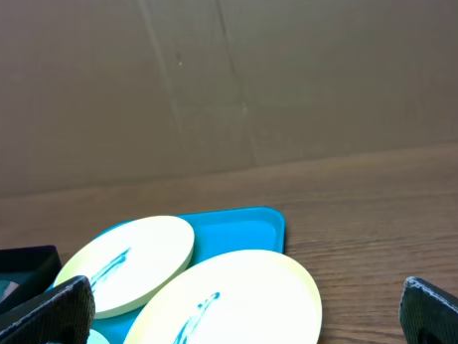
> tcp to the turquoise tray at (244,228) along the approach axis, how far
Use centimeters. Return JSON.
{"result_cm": 31.1}
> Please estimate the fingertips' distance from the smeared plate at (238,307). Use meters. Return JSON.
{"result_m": 0.247}
